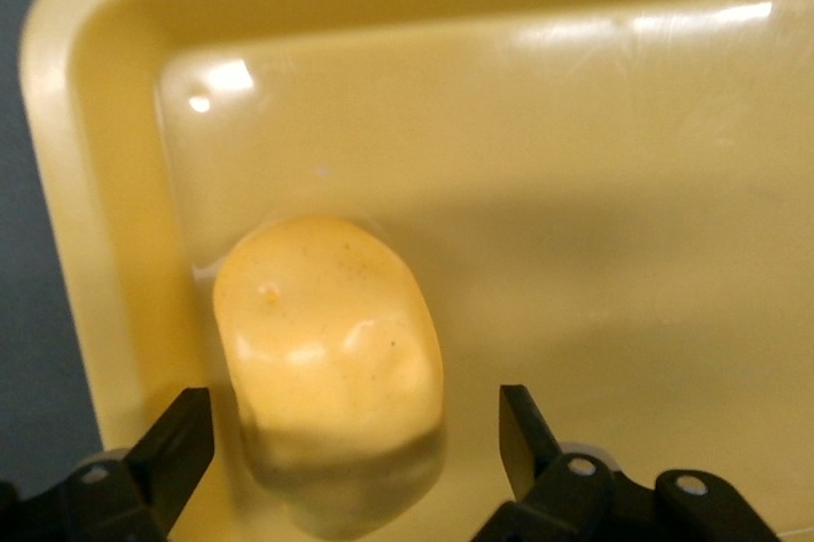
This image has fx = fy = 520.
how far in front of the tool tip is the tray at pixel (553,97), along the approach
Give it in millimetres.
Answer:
25 millimetres.
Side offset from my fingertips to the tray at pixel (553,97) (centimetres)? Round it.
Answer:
Right: 7 centimetres.
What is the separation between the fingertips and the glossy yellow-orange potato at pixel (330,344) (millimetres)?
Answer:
48 millimetres.
